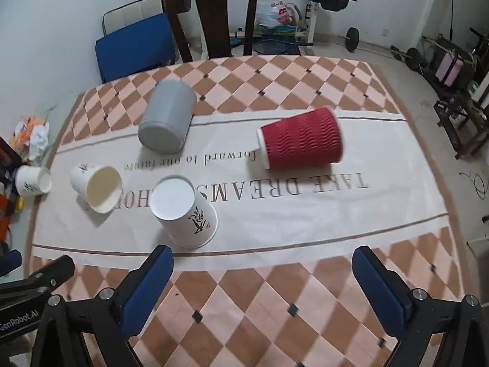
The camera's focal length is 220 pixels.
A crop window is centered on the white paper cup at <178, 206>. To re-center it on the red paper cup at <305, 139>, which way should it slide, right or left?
Right
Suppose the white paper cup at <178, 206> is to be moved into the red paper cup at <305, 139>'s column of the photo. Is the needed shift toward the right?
Yes
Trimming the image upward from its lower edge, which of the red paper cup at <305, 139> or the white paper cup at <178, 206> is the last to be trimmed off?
The red paper cup
